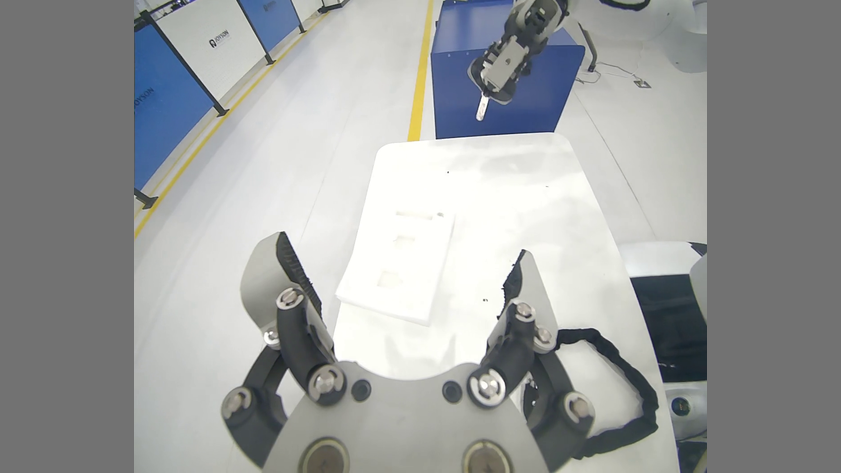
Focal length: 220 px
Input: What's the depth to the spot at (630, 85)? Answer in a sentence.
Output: The camera sees the spot at (630, 85) at a depth of 5.5 ft.
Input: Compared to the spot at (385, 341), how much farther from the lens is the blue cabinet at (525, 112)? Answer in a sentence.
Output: The blue cabinet at (525, 112) is more remote from the camera than the spot at (385, 341) by 0.8 ft.
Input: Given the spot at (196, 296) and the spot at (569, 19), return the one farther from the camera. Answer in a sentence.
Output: Out of the spot at (196, 296) and the spot at (569, 19), the one further from the camera is the spot at (569, 19).
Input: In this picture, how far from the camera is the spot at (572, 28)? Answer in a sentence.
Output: Judging by eye, the spot at (572, 28) is 7.8 ft from the camera.
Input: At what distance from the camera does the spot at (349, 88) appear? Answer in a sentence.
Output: The distance from the camera to the spot at (349, 88) is 7.5 ft.
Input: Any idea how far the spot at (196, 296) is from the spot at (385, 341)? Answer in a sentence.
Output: Going straight from the spot at (196, 296) to the spot at (385, 341) covers 5.1 ft.
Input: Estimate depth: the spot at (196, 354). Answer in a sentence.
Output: The distance between the lens and the spot at (196, 354) is 3.6 ft.
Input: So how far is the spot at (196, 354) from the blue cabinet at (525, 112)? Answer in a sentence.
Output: The vector from the spot at (196, 354) to the blue cabinet at (525, 112) has a length of 6.2 ft.
